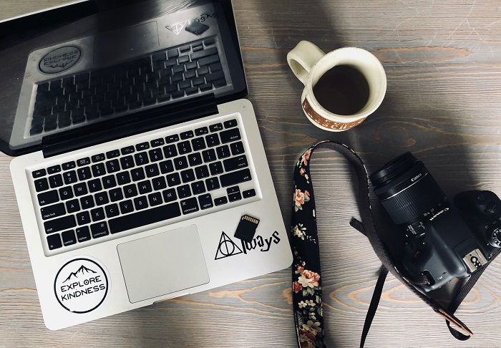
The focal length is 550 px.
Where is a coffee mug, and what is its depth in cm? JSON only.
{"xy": [326, 63], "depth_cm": 66.1}
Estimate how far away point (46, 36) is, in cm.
64.2
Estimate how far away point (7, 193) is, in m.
0.727
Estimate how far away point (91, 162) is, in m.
0.703
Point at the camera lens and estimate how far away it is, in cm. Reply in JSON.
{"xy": [407, 190], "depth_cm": 66.9}
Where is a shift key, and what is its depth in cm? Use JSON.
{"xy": [59, 224], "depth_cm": 69.2}
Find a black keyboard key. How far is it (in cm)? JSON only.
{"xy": [144, 218], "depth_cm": 69.5}
